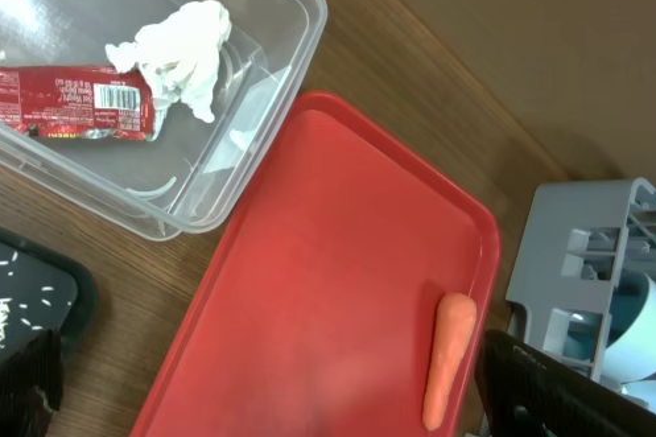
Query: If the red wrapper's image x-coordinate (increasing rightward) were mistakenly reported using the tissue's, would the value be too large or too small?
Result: too large
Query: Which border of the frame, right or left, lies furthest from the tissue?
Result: right
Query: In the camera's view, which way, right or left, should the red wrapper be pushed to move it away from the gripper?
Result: left
